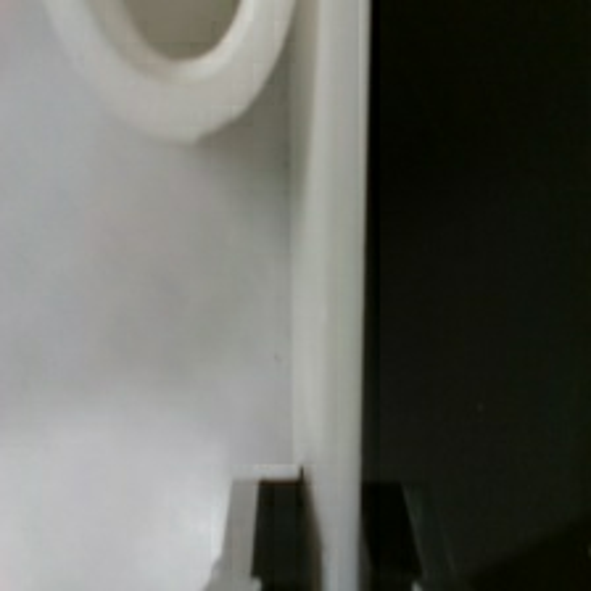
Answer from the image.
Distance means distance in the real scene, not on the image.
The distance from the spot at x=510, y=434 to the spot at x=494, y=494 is 1 centimeter.
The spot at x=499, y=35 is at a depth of 10 centimeters.
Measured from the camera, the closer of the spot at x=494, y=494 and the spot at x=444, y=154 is the spot at x=444, y=154.
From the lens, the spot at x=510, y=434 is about 12 centimeters away.
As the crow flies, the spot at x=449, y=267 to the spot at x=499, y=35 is 3 centimeters.
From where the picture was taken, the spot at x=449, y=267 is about 10 centimeters away.
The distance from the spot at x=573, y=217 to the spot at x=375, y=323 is 6 centimeters.
